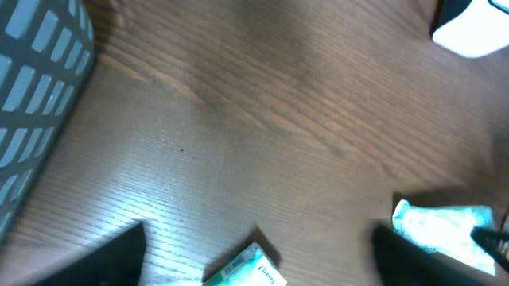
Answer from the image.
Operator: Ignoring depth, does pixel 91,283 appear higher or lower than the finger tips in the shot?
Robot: lower
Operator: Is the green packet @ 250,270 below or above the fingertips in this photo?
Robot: below
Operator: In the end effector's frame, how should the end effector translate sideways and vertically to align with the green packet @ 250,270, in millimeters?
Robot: 6 mm left, then 164 mm down
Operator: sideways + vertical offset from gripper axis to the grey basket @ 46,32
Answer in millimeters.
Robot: 116 mm left, then 65 mm up
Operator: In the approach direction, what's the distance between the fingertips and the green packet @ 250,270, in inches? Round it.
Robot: 4 in
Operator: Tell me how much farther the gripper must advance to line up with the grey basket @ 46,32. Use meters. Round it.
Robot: 0.08 m
